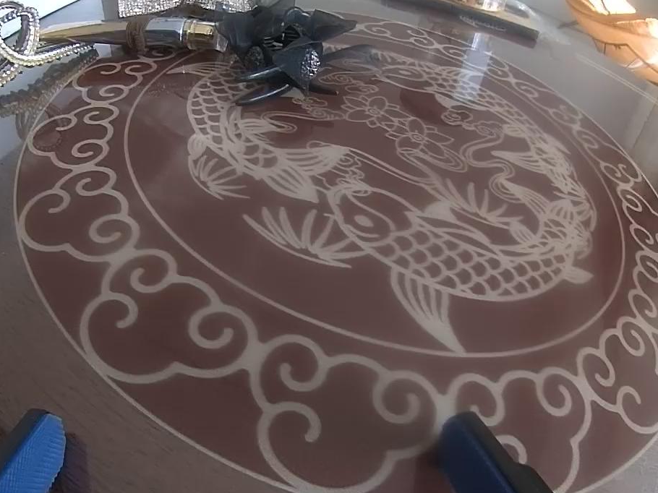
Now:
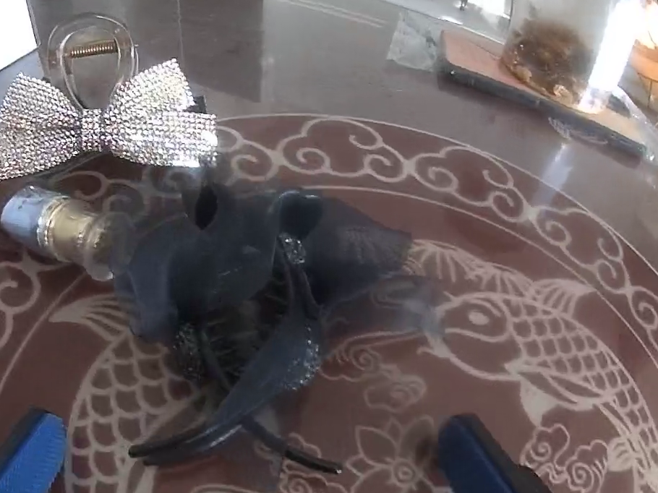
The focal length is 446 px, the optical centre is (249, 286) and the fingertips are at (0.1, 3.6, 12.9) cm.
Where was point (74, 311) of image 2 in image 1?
[181, 69]
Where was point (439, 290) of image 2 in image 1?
[380, 63]
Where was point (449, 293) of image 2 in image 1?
[386, 64]
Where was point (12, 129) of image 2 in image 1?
out of view
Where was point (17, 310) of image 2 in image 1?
[143, 73]
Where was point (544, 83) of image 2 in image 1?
out of view
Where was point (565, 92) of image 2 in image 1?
out of view
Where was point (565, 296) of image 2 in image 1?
[462, 73]
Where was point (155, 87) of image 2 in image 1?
out of view
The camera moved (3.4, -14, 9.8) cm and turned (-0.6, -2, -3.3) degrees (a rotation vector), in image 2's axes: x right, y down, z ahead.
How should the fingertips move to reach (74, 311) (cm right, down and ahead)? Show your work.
In image 1: (181, 69)
Lens distortion: too large to triangulate
Estimated depth ~ 13.9 cm
Right of the camera ~ -5.8 cm
Down from the camera ~ 0.8 cm
Offset = (right, down, depth) - fingertips = (-5.8, 0.8, 13.9) - (0.1, 3.6, 12.9) = (-5.9, -2.8, 1.0) cm
Between the fingers? no
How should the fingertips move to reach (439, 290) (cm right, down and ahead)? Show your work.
In image 1: (380, 63)
Lens distortion: too large to triangulate
Estimated depth ~ 14.5 cm
Right of the camera ~ 6.6 cm
Down from the camera ~ 0.1 cm
Offset = (right, down, depth) - fingertips = (6.6, 0.1, 14.5) - (0.1, 3.6, 12.9) = (6.5, -3.5, 1.6) cm
Between the fingers? no
